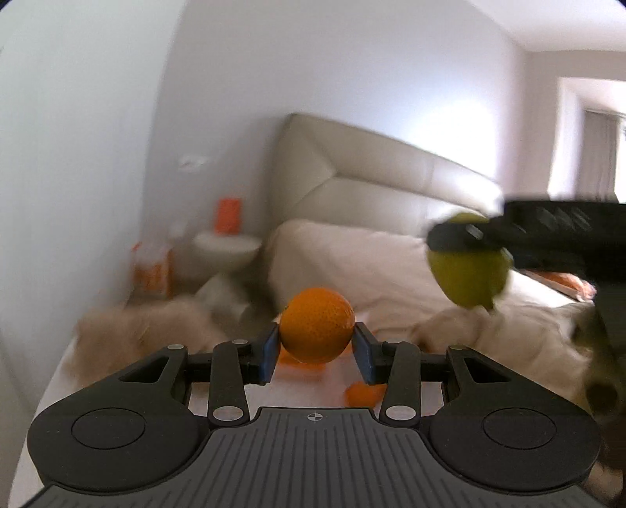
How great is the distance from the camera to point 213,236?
1501mm

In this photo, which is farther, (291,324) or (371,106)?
(371,106)

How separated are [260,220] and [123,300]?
0.90 metres

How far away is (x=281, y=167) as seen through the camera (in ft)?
4.85

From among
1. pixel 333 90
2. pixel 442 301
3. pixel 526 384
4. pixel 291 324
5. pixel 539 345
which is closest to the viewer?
pixel 526 384

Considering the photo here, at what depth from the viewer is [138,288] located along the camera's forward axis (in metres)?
1.47

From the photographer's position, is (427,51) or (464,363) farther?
(427,51)

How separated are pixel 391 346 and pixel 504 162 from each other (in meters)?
2.67

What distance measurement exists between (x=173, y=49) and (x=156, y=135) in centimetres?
52.4

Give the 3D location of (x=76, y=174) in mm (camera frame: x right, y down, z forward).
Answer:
(-706, -247, 632)

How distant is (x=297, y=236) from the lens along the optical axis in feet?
4.19

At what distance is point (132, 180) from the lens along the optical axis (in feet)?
4.01

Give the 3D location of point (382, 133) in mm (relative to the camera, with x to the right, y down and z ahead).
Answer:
(419, -755, 1640)

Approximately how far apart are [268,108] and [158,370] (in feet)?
5.44

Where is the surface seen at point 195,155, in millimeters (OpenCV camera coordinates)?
(-657, -569, 1466)

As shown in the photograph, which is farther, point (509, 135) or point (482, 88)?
point (509, 135)

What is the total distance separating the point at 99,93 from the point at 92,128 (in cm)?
11.9

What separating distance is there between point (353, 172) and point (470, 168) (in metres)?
1.04

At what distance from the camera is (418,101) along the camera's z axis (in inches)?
66.06

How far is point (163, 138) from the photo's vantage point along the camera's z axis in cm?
138.1

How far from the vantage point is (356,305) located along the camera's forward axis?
0.75 m

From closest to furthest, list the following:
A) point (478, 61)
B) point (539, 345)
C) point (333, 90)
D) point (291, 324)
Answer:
point (291, 324), point (539, 345), point (333, 90), point (478, 61)

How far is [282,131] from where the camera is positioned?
1.54 m
